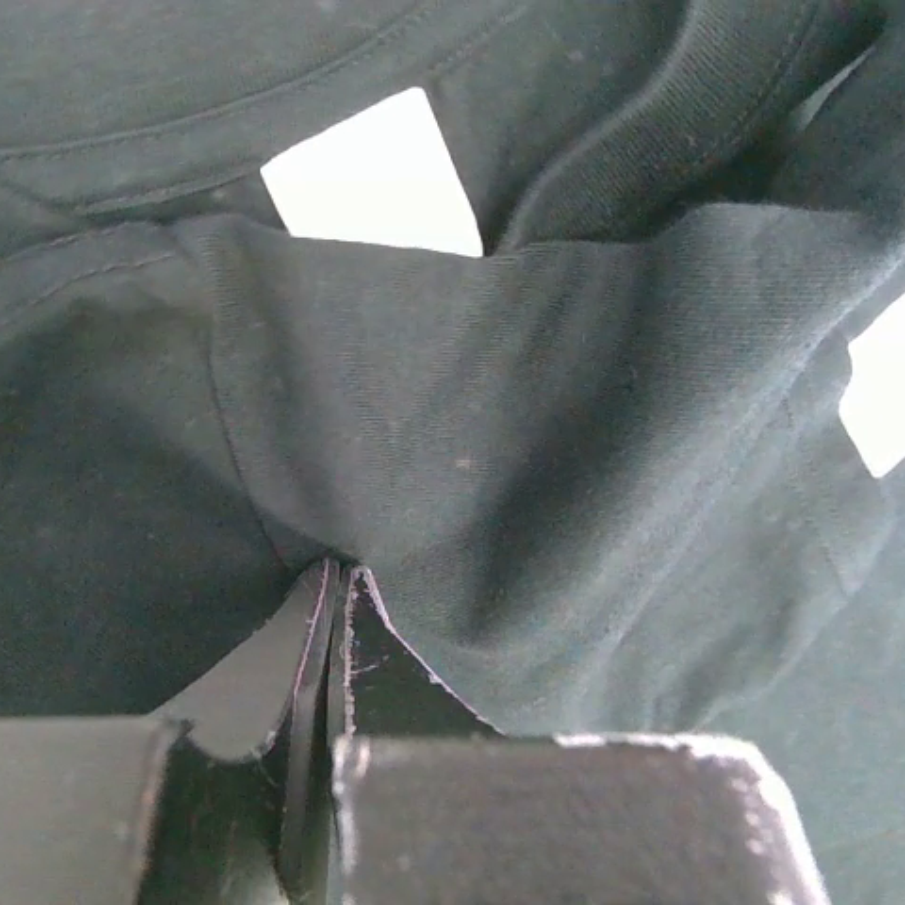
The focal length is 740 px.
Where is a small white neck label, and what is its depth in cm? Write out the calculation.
Position in the image: (372, 180)
Endpoints: (292, 234), (453, 169)
Apparent size = √((453 − 292)² + (234 − 169)²) = 174 px
True size ≈ 3.0 cm
Depth = focal length × true size ÷ apparent size = 740 × 3.0 ÷ 174 = 12.8 cm
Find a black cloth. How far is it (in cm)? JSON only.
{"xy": [57, 470], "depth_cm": 12.1}
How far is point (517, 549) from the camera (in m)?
0.148
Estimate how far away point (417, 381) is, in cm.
13.4
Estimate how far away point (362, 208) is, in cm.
12.2
